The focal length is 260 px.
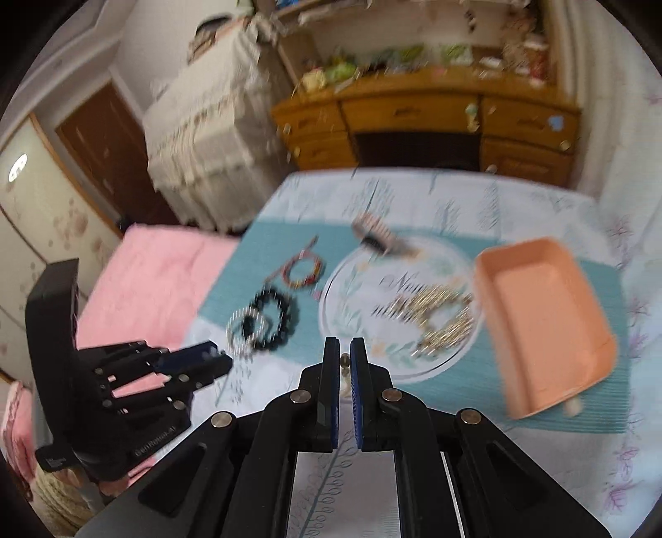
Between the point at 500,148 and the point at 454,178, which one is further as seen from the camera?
the point at 500,148

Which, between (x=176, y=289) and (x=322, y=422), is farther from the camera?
(x=176, y=289)

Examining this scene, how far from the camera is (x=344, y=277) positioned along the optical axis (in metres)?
0.35

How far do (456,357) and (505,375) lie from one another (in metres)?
0.06

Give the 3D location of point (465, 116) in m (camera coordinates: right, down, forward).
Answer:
(0.387, -0.532, 0.599)

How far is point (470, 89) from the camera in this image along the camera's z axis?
20.02 inches

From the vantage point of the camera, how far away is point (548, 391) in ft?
0.59

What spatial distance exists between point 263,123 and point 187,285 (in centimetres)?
81.8

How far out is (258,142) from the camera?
1.01 metres

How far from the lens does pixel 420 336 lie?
27.3 centimetres

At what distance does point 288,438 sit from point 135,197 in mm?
3176

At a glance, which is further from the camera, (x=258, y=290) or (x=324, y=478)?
(x=258, y=290)

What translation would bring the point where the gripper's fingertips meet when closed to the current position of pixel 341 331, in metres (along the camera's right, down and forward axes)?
(-0.003, 0.021, 0.181)

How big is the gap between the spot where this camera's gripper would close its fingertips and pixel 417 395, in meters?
0.15

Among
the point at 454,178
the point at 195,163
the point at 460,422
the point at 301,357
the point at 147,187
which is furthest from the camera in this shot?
the point at 147,187

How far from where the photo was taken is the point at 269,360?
0.32 meters

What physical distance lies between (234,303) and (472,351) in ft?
1.20

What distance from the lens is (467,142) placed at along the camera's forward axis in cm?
67.4

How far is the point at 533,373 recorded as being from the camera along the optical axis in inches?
7.78

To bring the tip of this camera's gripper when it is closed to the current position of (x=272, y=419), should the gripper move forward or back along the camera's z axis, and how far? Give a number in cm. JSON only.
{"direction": "back", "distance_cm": 6.3}

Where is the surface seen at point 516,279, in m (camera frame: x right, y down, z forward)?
(0.214, -0.006, 0.259)

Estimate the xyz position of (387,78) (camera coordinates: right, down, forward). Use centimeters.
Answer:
(17.2, -79.7, 72.7)

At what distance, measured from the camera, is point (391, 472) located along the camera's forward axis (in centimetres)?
19.9

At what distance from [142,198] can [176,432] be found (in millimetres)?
3113

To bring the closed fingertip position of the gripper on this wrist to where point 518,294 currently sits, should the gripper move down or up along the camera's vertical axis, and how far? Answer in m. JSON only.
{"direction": "up", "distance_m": 0.025}

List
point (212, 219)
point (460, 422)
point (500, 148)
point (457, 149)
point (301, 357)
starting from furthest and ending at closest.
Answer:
point (212, 219)
point (457, 149)
point (500, 148)
point (301, 357)
point (460, 422)

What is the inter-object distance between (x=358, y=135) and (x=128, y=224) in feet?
9.02
